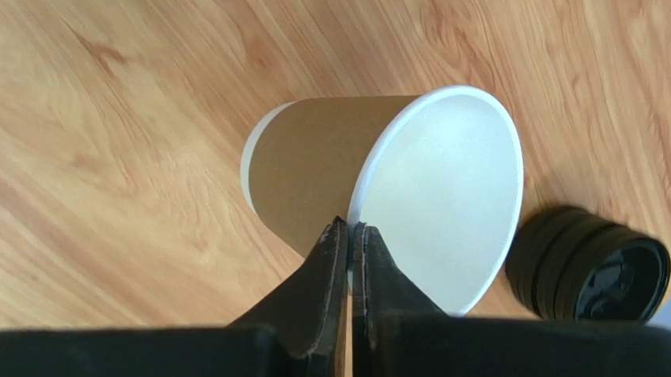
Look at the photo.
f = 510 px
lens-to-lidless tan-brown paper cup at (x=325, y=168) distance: 16.1 centimetres
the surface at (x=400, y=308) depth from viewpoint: 8.6 centimetres
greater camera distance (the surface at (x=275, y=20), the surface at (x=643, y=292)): the surface at (x=643, y=292)
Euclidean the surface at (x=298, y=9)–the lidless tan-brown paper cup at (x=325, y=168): 14.0 centimetres
